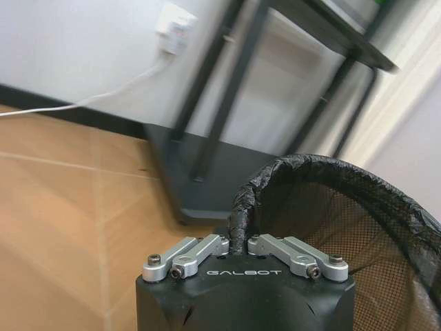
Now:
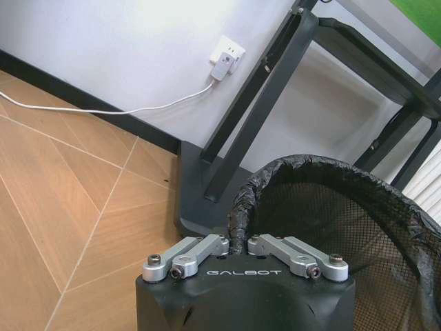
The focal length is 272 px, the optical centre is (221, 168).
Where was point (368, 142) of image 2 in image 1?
[316, 93]
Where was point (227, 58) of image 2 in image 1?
[178, 29]
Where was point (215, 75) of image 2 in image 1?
[167, 48]
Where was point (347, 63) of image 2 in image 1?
[295, 21]
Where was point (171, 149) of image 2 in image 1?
[132, 133]
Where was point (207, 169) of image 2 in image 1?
[181, 149]
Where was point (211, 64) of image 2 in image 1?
[159, 35]
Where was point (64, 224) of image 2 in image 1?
[70, 248]
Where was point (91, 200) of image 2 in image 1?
[83, 213]
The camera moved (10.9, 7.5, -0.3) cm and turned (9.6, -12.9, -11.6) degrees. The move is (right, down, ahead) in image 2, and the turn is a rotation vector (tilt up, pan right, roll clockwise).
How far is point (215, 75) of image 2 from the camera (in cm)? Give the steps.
In image 1: (167, 48)
Lens distortion: small
Corrected for the turn = (167, 48) rotated by (-9.6, 12.9, 11.6) degrees = (249, 98)
Disparity in x = 249 - 215 = 34 px
Pixels from centre = 249 - 221 = 28 px
Depth = (focal length * move right - pixels from centre * move ahead) / disparity = (272 * 10.9 - 28 * (-0.3)) / 34 = (2964.8 - (-8.4)) / 34 = 2973.2 / 34 = 87.4 cm
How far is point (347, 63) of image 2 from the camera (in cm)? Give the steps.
In image 1: (295, 21)
Lens distortion: small
Corrected for the turn = (295, 21) rotated by (-9.6, 12.9, 11.6) degrees = (383, 88)
Disparity in x = 383 - 347 = 36 px
Pixels from centre = 383 - 221 = 162 px
Depth = (focal length * move right - pixels from centre * move ahead) / disparity = (272 * 10.9 - 162 * (-0.3)) / 36 = (2964.8 - (-48.6)) / 36 = 3013.4 / 36 = 83.7 cm
